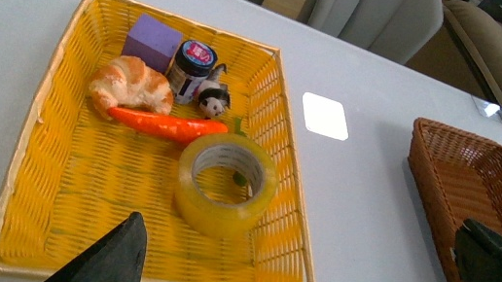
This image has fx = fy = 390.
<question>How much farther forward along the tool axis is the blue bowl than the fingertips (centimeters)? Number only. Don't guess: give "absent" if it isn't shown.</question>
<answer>absent</answer>
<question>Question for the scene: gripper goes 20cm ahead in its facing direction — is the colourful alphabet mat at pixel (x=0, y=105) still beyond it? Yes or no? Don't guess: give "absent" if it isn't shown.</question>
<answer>absent</answer>
